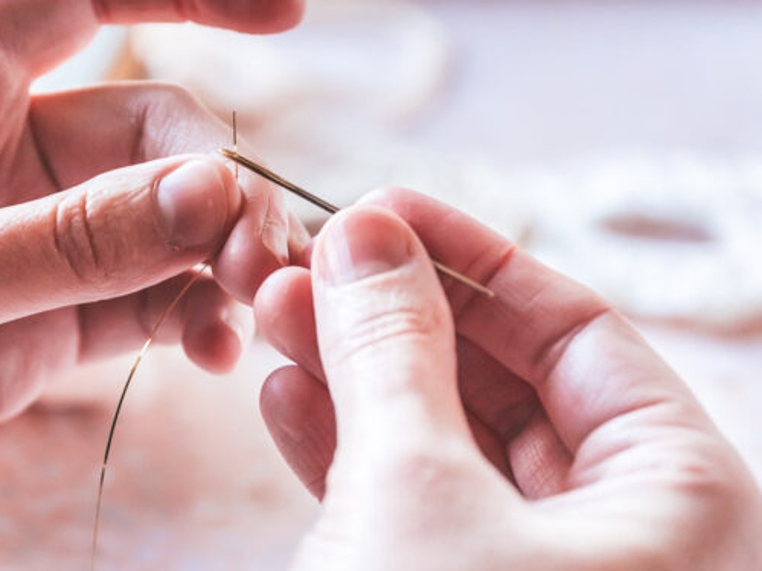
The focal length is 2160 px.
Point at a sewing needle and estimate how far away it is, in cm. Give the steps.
Position in the image: (332, 209)
Opposite edges: (223, 149), (493, 293)
Apparent span = √((493 − 223)² + (293 − 149)²) = 306 px
Actual span ≈ 5.0 cm
Depth = focal length × actual span / apparent span = 2160 × 5.0 / 306 = 35.3 cm
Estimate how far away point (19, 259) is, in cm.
31.6
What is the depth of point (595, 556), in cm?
27.9
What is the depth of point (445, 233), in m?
0.342
